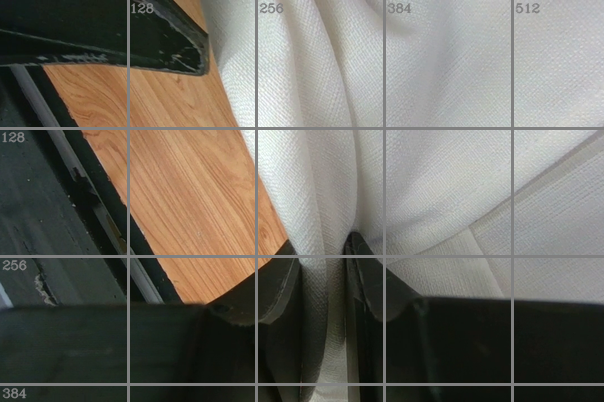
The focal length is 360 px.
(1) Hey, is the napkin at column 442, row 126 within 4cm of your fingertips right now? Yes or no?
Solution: No
